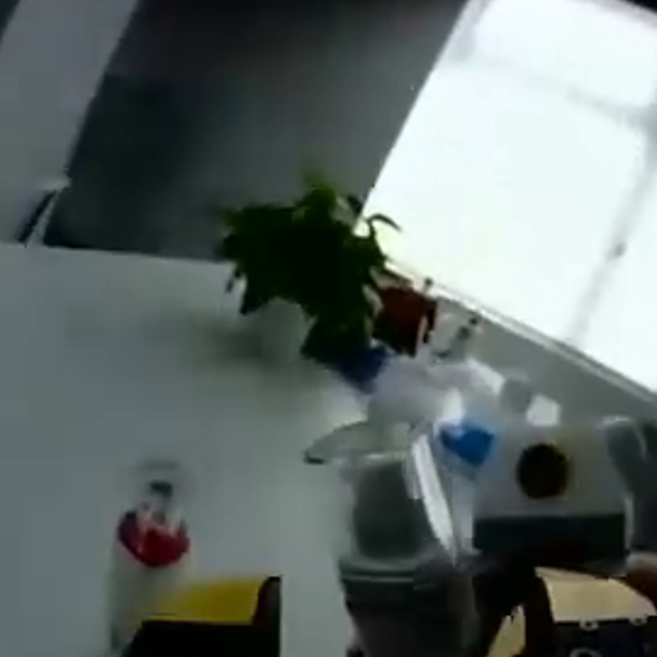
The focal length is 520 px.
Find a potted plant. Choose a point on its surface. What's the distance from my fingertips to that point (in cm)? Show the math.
Where the fingertips would meet: at (375, 555), depth ≈ 12.4 cm
Potted plant: at (305, 256), depth ≈ 98.1 cm
Ahead = object depth − fingertip depth = 98.1 − 12.4 = 85.7 cm
Right of the fingertips ≈ -15.3 cm
Down from the fingertips ≈ -24.6 cm
Straight-line distance = √(ahead² + right² + down²) = √(85.7² + (-15.3)² + (-24.6)²) = 90.5 cm
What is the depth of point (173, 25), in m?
2.617
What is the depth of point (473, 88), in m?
2.291
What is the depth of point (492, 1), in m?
2.201
